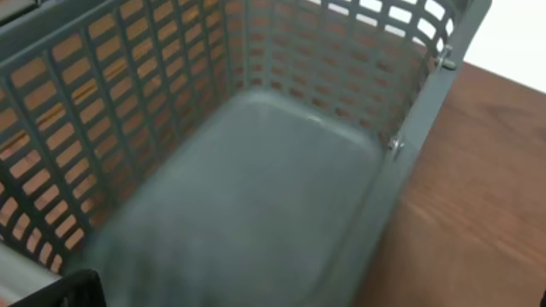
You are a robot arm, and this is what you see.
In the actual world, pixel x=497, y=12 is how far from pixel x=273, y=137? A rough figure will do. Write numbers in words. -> four hundred eight millimetres
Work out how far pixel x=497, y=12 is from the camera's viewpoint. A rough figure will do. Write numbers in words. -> six hundred seventy-three millimetres
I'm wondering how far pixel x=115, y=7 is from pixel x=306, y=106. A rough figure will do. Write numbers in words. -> two hundred eighty-six millimetres
